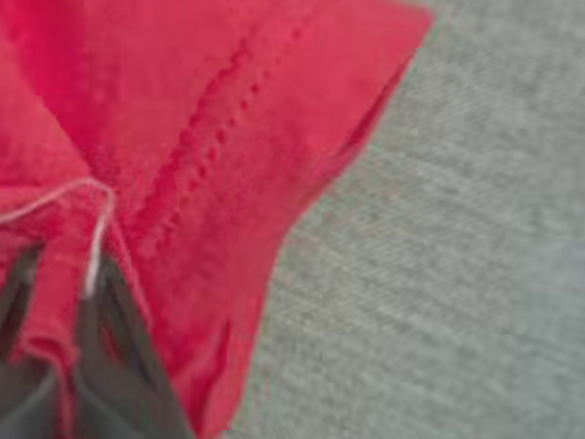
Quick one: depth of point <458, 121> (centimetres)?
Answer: About 12.8 cm.
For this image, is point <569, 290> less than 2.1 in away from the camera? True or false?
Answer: False
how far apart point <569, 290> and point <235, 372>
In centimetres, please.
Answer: Best guess: 5.1 cm.
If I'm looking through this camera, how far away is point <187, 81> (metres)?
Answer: Estimated at 0.108 m.
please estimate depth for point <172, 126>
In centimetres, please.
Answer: 10.7 cm from the camera.
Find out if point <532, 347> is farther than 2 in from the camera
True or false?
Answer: True
